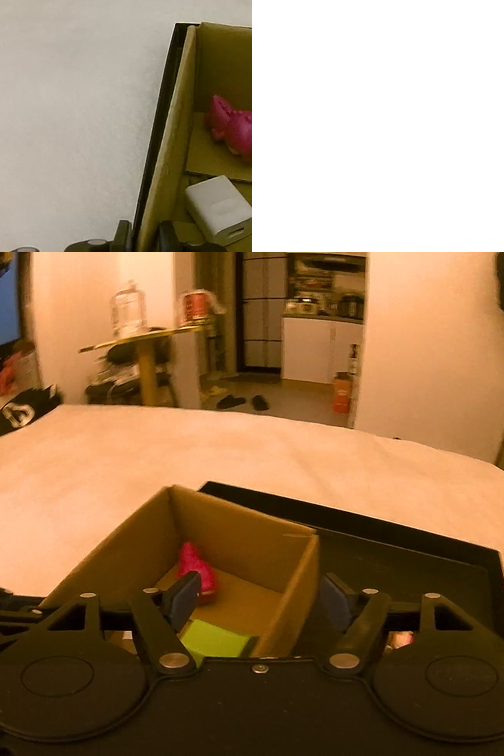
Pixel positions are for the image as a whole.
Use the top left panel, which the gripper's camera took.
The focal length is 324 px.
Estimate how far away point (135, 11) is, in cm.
44.0
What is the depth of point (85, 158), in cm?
28.4
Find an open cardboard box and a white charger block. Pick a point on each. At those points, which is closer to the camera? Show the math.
Open cardboard box: pixel (175, 130), depth ≈ 17.4 cm
White charger block: pixel (222, 208), depth ≈ 20.7 cm
Depths: 17.4 < 20.7
Closer: open cardboard box
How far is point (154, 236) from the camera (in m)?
0.146
